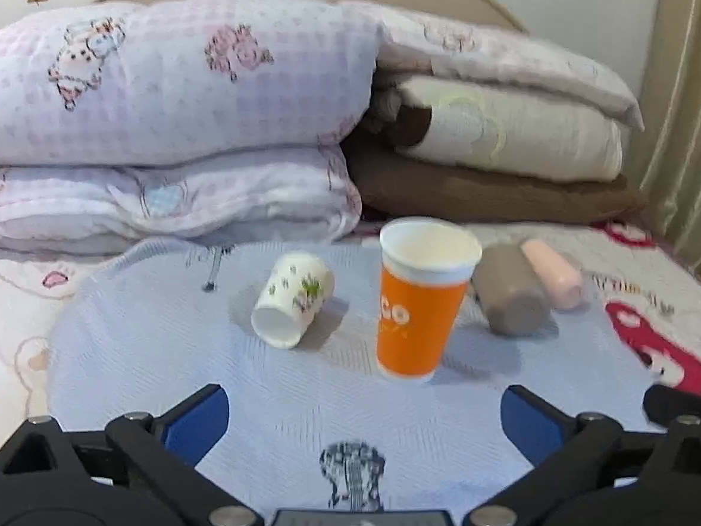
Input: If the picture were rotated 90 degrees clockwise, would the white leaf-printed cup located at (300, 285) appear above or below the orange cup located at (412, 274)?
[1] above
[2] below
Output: 1
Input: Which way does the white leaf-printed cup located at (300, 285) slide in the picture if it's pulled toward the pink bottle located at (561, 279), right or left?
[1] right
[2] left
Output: 1
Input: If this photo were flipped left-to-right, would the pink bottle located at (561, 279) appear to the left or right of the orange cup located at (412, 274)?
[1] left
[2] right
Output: 1
